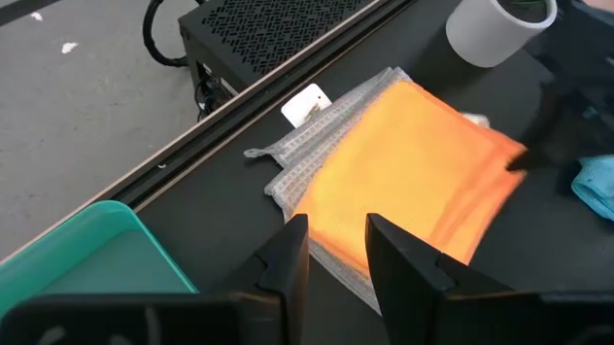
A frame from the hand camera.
I need to know: is the surface at 266,34 nearer the camera than the surface at 307,200 is?
Answer:
no
i need the depth for the surface at 309,181
No need to be exact.
Answer:
0.30 m
The surface at 97,292 or the surface at 441,168: which one is nearer the camera?
Answer:
the surface at 97,292
How much distance separates the camera from the surface at 178,189? No need to be exact.
Answer:
0.29 m
